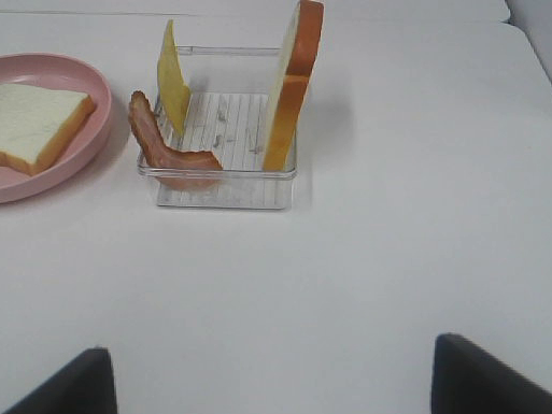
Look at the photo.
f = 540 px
**Test item: indicate whether the smooth bacon strip @ (159, 155) is located left or right of the gripper.**
Left

**Looking at this photo, what's the depth of the smooth bacon strip @ (159, 155)? Give it in mm.**
450 millimeters

